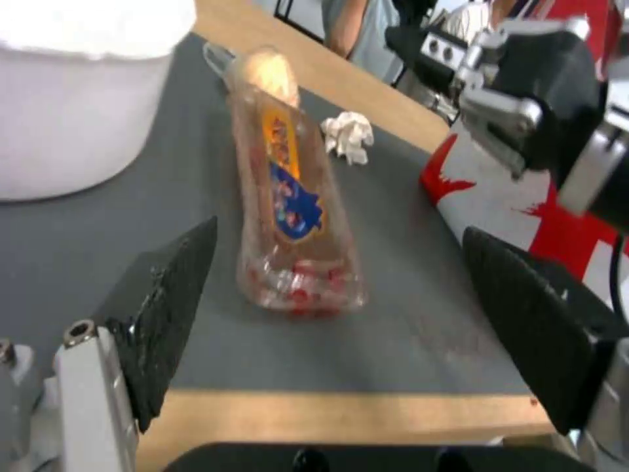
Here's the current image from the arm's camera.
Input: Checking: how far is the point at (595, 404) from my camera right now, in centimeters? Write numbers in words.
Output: Seven centimetres
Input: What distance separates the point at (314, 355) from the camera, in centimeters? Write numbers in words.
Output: Twenty-three centimetres
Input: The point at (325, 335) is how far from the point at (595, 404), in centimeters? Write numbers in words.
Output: Eighteen centimetres
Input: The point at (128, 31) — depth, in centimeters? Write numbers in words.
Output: Twenty-seven centimetres
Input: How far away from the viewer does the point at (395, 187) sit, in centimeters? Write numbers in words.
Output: Forty-six centimetres
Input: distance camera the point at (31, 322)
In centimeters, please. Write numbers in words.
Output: Sixteen centimetres
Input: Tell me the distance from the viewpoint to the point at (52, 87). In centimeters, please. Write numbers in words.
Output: Fifteen centimetres
